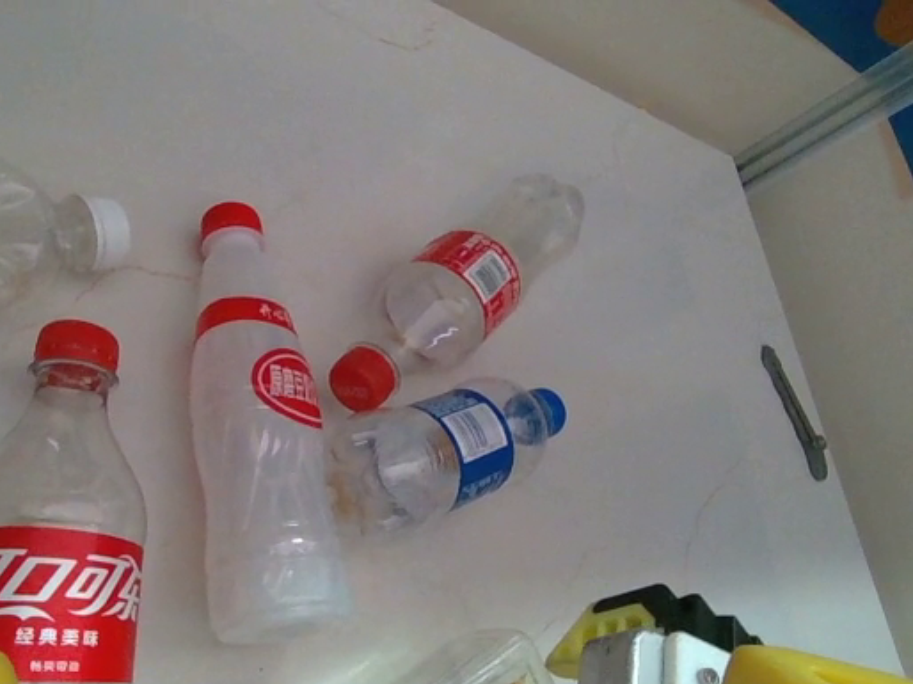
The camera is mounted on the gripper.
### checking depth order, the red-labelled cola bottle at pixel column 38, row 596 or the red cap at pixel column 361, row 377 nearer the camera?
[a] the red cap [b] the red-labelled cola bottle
[b] the red-labelled cola bottle

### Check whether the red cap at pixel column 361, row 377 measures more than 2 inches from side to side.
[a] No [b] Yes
[a] No

